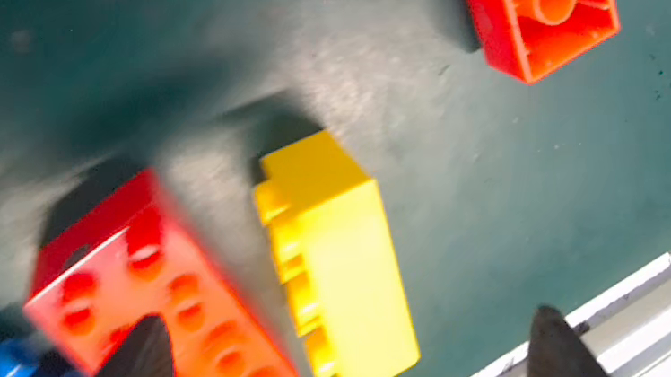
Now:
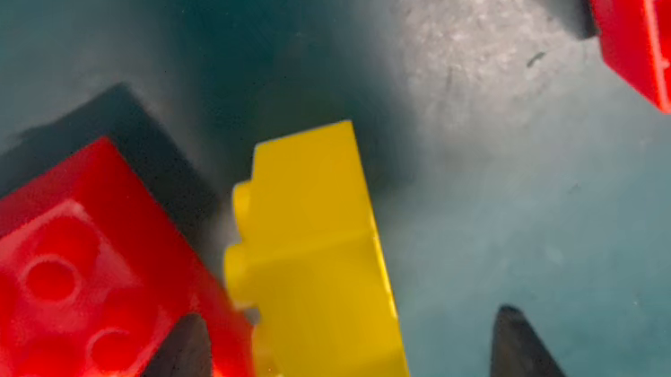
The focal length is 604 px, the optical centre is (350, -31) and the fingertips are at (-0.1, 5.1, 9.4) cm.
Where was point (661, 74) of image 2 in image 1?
[525, 59]
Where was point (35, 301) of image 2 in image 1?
[133, 285]
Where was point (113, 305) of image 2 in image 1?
[182, 284]
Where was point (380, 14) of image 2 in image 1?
[342, 50]
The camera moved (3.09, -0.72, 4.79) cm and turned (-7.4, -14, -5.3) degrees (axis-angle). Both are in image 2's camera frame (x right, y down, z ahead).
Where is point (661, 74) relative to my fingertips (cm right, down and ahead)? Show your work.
In image 1: (525, 59)
Lens distortion: small
Without the rotation = (525, 59) rotated by (7.4, 14, 5.3) degrees = (690, 10)
Parallax in y = 10 − 74 = -64 px
Pixels from centre = 10 − (-31) = 41 px
Depth = (focal length × move down − pixels from centre × move ahead) ÷ parallax = (604 × (-0.72) − 41 × 4.79) ÷ (-64) = (-434.88 − 196.39) ÷ (-64) = -631.27 ÷ (-64) = 9.9 cm
Right of the camera = (x − centre x) × depth ÷ focal length = (661 − 350) × 9.9 ÷ 604 = 5.1 cm
Down from the camera = (y − centre y) × depth ÷ focal length = (74 − (-31)) × 9.9 ÷ 604 = 1.7 cm
From the fingertips = (right, down, depth) − fingertips = (5.1, 1.7, 9.9) − (-0.1, 5.1, 9.4) = (5.2, -3.4, 0.5) cm
Would closing now pinch that exact spot? no
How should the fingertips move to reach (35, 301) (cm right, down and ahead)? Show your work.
In image 1: (133, 285)
Lens distortion: small
Without the rotation = (133, 285) rotated by (7.4, 14, 5.3) degrees = (275, 164)
Parallax in x = 275 − 35 = 240 px
Pixels from centre = 275 − 350 = -75 px
Depth = (focal length × move right − pixels from centre × move ahead) ÷ parallax = (604 × 3.09 − (-75) × 4.79) ÷ 240 = (1866.36 − (-359.25)) ÷ 240 = 2225.61 ÷ 240 = 9.3 cm
Right of the camera ≈ -4.8 cm
Down from the camera ≈ 4.7 cm
From the fingertips = (right, down, depth) − fingertips = (-4.8, 4.7, 9.3) − (-0.1, 5.1, 9.4) = (-4.7, -0.4, -0.1) cm
Would closing now pinch that exact spot? maybe
